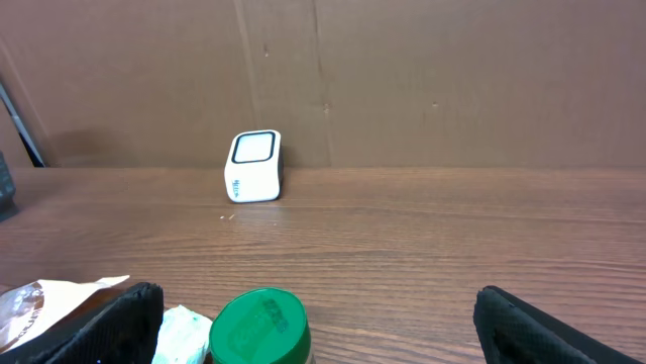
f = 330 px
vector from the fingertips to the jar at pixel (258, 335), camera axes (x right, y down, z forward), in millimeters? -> -39, 65, 116
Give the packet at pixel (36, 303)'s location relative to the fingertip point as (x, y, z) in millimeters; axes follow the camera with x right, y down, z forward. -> -281, 87, 228
